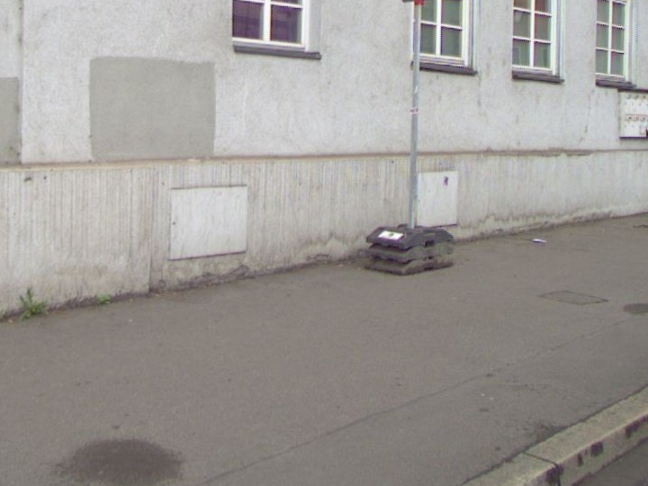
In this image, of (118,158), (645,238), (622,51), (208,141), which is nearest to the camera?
(118,158)

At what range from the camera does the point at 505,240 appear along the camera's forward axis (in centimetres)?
997

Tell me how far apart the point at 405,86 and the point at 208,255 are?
3038mm

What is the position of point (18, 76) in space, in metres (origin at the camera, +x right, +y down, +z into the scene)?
(-2.03, -1.05, 5.66)

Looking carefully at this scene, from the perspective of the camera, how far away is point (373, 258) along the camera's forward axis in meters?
8.13

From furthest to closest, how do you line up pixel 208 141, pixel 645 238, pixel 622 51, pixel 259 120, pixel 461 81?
pixel 622 51, pixel 645 238, pixel 461 81, pixel 259 120, pixel 208 141

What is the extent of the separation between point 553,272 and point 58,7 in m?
4.79

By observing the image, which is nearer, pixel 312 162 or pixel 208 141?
pixel 208 141

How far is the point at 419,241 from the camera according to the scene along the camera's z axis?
795 centimetres

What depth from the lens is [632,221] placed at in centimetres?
1189

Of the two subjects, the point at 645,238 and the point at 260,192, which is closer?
the point at 260,192

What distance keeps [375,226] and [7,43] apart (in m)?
4.08

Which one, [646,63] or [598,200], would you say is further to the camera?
[646,63]

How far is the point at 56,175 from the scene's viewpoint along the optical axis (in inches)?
229

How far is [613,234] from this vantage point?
1076 centimetres

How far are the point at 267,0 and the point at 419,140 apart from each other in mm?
2391

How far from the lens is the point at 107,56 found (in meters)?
6.18

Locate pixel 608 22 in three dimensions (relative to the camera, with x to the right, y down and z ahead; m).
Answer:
(3.76, -2.87, 12.59)

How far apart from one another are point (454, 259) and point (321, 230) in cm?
125

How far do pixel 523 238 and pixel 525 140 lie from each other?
4.37 feet

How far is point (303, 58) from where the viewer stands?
778 cm

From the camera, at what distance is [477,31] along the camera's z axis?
9984mm

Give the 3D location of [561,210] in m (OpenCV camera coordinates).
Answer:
(2.76, -0.42, 11.39)
